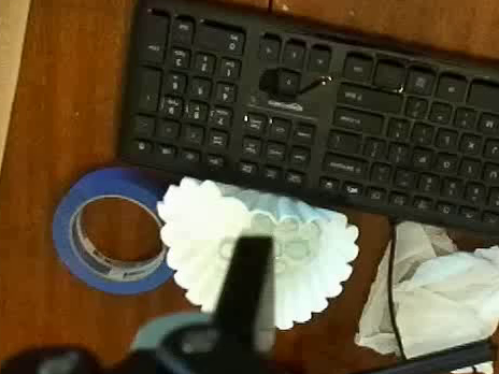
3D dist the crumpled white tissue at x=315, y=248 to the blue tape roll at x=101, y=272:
188 mm
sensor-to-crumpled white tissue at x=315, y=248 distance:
644 mm
